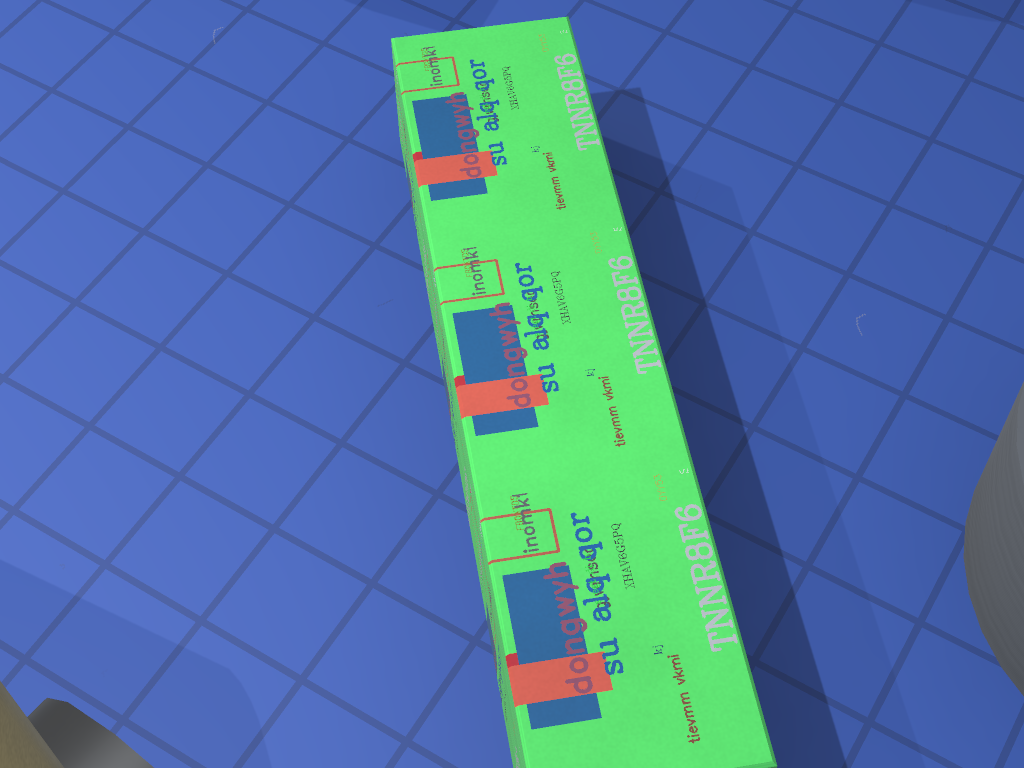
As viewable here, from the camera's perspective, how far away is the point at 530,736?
303mm

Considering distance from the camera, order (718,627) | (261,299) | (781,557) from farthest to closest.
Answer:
1. (261,299)
2. (781,557)
3. (718,627)

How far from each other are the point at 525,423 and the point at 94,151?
17.0 centimetres

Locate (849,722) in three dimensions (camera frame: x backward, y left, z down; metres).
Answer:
(-0.345, -0.073, 0.073)

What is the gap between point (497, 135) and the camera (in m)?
0.39

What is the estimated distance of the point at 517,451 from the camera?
0.34 meters

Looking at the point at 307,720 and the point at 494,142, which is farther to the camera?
the point at 494,142

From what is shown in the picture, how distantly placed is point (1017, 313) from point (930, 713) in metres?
0.12

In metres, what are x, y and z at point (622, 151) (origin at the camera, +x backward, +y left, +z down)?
(-0.441, -0.030, -0.064)

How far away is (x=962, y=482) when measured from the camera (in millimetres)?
380

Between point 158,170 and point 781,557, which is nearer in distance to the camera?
point 781,557

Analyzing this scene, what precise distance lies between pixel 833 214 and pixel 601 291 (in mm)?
95

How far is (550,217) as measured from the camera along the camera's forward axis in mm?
376

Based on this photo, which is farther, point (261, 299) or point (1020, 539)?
point (261, 299)

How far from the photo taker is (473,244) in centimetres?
37.1

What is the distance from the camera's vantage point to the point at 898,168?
1.432ft

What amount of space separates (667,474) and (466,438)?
43 mm

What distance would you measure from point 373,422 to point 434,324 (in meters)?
0.03

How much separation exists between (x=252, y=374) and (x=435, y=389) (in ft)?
0.15

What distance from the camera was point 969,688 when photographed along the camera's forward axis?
1.148 feet

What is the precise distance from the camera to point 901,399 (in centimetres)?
39.3

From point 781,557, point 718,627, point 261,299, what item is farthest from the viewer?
point 261,299

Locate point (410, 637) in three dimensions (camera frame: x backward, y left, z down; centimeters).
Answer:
(-35.7, 2.3, 5.7)
